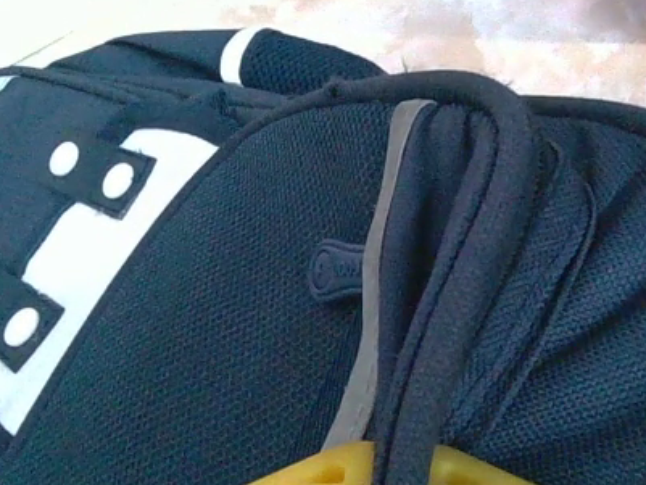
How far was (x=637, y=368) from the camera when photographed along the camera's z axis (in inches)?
3.51

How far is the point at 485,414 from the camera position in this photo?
0.09 m

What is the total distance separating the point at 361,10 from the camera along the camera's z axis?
36.9cm

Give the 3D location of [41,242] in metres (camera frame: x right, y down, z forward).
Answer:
(-0.108, 0.000, 0.254)

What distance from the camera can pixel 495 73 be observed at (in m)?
0.32

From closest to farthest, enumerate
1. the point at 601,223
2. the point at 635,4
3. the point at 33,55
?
the point at 601,223, the point at 635,4, the point at 33,55

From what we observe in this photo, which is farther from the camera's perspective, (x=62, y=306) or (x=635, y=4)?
(x=635, y=4)

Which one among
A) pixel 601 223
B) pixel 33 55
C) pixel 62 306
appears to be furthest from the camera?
pixel 33 55

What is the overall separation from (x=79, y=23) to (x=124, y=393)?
35.2cm

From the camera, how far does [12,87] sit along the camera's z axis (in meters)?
0.30

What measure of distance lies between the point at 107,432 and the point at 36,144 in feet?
0.55

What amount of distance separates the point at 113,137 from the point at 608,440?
0.737ft

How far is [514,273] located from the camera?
0.320 ft

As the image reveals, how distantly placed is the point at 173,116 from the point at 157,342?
4.77 inches

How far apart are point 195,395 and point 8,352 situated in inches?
4.72

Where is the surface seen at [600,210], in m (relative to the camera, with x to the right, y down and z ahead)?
(0.047, -0.005, 0.102)

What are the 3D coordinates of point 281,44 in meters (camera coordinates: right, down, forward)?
(-0.017, -0.084, 0.273)

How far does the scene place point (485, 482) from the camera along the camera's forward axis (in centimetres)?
7.6

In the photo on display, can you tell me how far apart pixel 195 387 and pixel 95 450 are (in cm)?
3.1

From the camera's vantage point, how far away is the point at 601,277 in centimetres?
9.6

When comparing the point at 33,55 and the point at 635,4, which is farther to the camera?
the point at 33,55

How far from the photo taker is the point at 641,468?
8.5 centimetres
